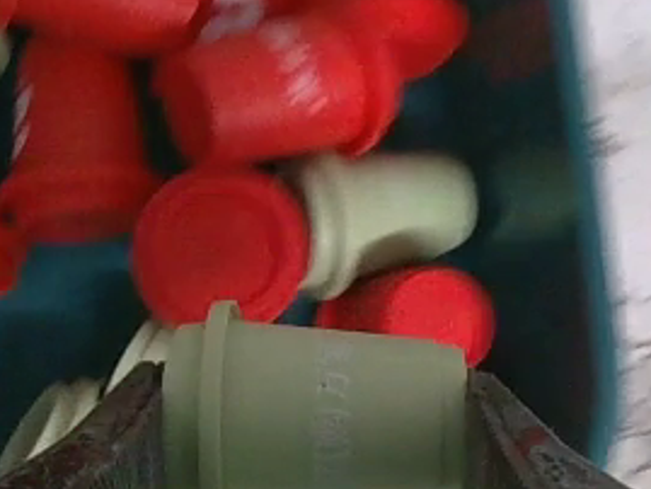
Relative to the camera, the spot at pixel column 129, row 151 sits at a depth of 20.9 centimetres.
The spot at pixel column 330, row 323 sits 22.4 centimetres from the camera.
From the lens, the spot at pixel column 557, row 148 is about 19.5 centimetres away.
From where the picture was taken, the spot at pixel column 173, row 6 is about 20.1 centimetres away.
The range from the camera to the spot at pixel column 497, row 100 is 21.9 centimetres.
